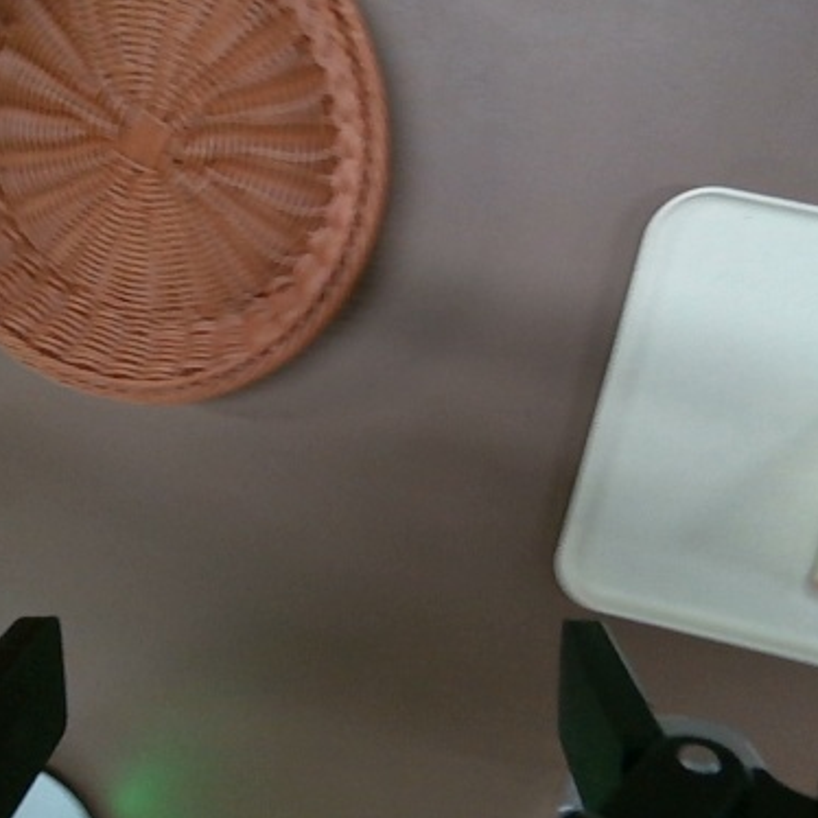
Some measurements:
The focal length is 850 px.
Q1. Identify whether the tray near [773, 311] is left or right of the gripper in the image. Tell me briefly.
A1. The tray near [773, 311] lies to the gripper's right.

Q2. For the next grasp on the basket near [130, 82], shift left or shift right? Use a full sentence.
A2. Relative to my fingers, the basket near [130, 82] is on my left.

Q3. Give the along-axis distance from the fingertip plane to the basket near [130, 82]. Use a full sentence.
A3. The fingertips would draw level with the basket near [130, 82] after a forward move of 35.4 cm.

